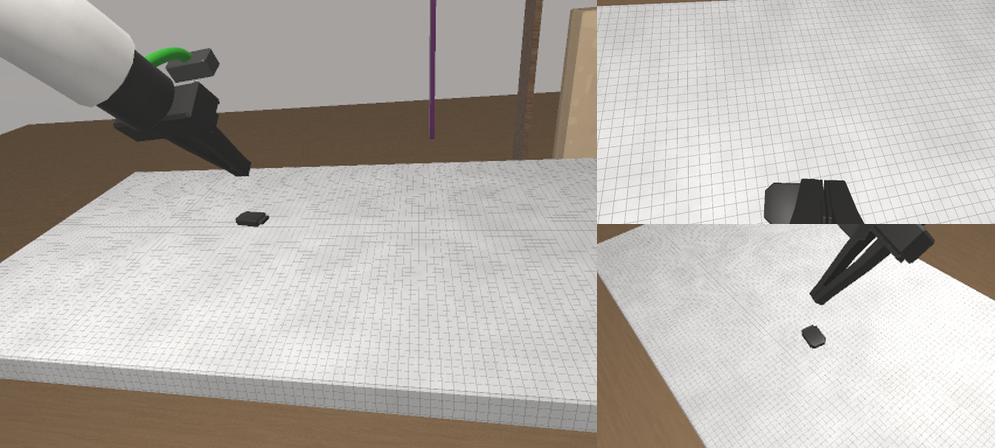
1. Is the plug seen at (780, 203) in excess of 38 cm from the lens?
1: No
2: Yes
1
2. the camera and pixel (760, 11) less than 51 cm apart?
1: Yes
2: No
1
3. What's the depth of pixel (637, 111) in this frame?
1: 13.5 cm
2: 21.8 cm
2
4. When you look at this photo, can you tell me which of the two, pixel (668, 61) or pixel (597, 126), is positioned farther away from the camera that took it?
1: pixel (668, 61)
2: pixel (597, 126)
1
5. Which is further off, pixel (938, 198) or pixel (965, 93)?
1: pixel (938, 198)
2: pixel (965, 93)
2
